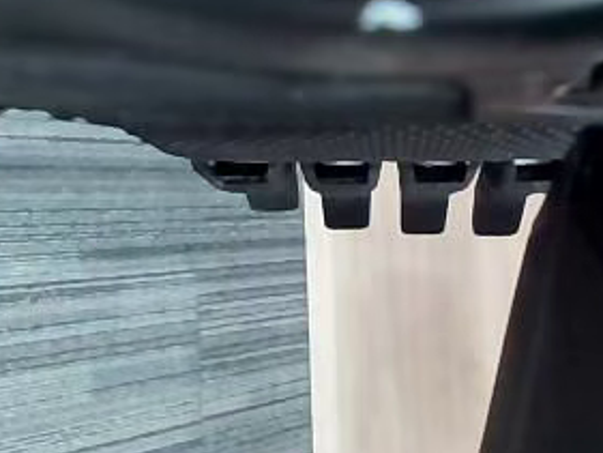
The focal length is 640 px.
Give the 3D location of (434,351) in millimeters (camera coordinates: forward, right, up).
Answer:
(662, 140, -134)

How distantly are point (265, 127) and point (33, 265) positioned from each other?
0.52 m

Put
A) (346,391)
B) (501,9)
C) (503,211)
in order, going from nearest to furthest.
(501,9), (503,211), (346,391)

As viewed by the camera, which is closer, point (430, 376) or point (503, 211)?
point (503, 211)

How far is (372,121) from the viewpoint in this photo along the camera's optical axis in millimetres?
66

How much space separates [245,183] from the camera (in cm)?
12.6

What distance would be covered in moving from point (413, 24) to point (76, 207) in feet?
1.80

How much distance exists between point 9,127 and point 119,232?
0.11m

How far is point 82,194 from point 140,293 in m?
0.10

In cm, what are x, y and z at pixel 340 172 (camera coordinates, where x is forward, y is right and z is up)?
(12.1, 0.7, 1.0)

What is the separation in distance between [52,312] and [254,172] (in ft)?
1.57

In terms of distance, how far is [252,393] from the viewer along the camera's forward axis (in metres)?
0.64

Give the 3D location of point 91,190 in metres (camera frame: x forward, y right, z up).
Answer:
(0.568, -0.170, 0.028)

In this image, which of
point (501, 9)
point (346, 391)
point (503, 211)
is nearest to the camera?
point (501, 9)

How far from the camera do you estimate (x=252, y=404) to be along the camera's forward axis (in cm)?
64.2

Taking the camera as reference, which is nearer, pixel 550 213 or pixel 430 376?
pixel 550 213

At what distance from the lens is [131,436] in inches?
23.06

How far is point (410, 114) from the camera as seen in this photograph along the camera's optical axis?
0.06m

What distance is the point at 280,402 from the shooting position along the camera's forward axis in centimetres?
65.9

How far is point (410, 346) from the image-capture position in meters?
0.65

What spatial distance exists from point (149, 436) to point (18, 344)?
136 mm

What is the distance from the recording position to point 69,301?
1.838ft
